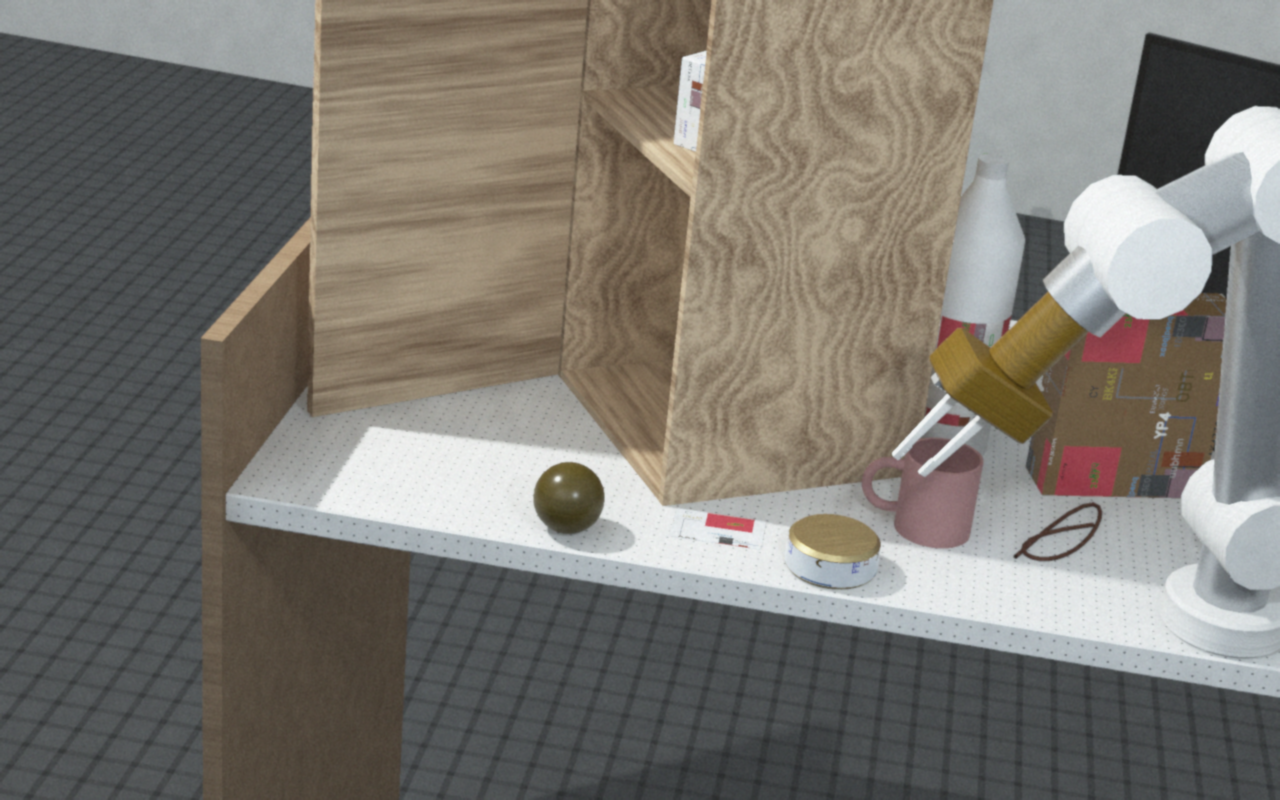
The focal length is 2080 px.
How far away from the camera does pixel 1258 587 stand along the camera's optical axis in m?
1.808

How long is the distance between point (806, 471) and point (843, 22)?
0.453m

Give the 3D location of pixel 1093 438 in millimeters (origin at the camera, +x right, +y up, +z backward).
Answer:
(447, -38, -2053)

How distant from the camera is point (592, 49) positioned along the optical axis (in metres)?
2.061

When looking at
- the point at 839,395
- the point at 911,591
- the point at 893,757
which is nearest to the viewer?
the point at 911,591

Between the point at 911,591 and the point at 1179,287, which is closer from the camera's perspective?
the point at 1179,287

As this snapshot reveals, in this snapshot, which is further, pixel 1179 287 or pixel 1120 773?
pixel 1120 773

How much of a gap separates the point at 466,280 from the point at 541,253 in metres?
0.087

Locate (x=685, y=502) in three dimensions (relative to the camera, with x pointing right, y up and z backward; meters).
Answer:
(0.044, -0.098, -1.996)

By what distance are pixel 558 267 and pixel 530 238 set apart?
0.052 meters

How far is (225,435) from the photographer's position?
6.252 ft

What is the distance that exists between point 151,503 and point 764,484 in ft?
6.639

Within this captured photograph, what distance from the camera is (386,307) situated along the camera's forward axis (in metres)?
2.072

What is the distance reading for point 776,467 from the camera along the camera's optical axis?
201.9cm

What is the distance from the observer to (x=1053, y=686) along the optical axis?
11.474 ft

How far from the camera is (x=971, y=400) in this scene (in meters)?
1.672

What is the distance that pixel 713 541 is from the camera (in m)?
1.934
